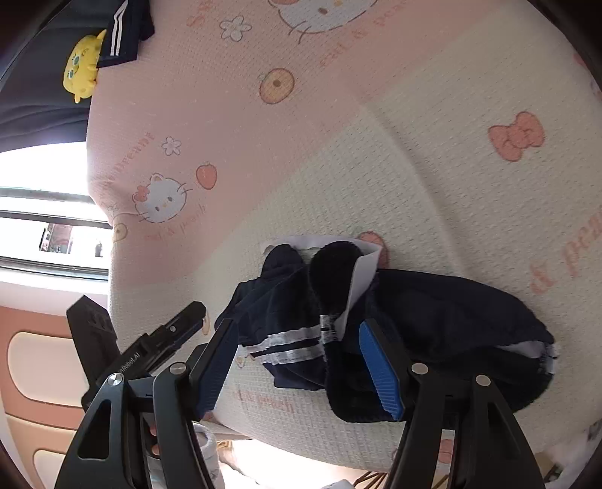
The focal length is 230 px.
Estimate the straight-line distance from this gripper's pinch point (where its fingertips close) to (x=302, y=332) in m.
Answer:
0.07

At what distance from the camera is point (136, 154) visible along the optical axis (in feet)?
1.25

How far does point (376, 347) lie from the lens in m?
0.09

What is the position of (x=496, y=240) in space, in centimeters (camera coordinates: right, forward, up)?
(14.0, 12.3, 1.2)

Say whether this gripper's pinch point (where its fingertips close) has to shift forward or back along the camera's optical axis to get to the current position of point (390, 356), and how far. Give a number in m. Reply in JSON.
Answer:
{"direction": "back", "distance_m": 0.047}

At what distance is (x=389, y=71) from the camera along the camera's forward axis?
0.631 feet

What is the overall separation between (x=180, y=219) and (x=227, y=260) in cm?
19.8

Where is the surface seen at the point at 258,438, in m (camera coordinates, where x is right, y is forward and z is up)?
(-0.069, 0.291, -0.294)

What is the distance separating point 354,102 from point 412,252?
191mm

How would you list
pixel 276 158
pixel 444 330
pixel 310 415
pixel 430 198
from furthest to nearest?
1. pixel 276 158
2. pixel 310 415
3. pixel 430 198
4. pixel 444 330

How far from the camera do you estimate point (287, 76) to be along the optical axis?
288 millimetres

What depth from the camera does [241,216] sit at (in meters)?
0.38

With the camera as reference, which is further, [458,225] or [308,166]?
[308,166]

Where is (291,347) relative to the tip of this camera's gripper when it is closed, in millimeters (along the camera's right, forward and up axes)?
(-9, 63, -42)

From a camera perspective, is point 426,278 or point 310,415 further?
point 310,415

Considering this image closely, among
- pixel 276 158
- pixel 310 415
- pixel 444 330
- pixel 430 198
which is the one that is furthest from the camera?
pixel 276 158

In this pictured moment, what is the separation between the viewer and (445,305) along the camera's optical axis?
12.6 centimetres

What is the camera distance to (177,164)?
16.40 inches

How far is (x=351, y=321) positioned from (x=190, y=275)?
44.7 cm

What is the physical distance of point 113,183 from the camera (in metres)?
0.40

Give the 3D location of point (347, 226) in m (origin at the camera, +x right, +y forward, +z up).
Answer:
(0.046, 0.224, 0.031)

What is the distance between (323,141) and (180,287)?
1.379ft

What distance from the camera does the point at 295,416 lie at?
0.794 feet

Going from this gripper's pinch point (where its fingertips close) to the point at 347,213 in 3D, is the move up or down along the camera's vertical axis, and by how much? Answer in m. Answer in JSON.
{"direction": "up", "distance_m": 0.081}

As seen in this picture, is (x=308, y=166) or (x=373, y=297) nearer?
(x=373, y=297)

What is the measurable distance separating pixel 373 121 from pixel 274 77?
20.9 cm

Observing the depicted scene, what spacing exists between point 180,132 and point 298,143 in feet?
0.88
